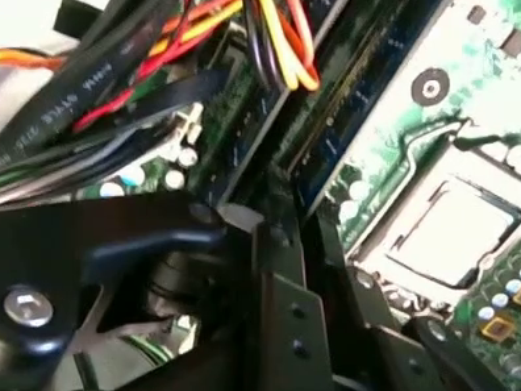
need width of the processor socket
(in mm)
=> ~55 millimetres
